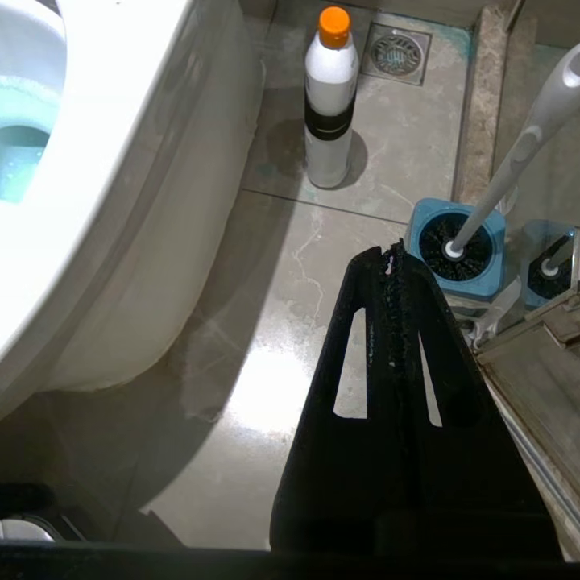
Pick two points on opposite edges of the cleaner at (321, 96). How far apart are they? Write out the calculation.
True span ≈ 5.7 cm
Opposite edges: (303, 96), (355, 98)
Span in the image = √((355 − 303)² + (98 − 96)²) = 52 px
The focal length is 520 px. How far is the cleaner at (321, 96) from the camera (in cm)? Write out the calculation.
Depth = focal length × true span ÷ span in the image = 520 × 5.7 ÷ 52 = 57.0 cm
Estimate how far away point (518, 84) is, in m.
0.729
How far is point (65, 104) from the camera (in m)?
0.313
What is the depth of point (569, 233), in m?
0.398
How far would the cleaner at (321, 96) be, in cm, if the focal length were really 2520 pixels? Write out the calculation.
Depth = focal length × true span ÷ span in the image = 2520 × 5.7 ÷ 52 = 276.2 cm
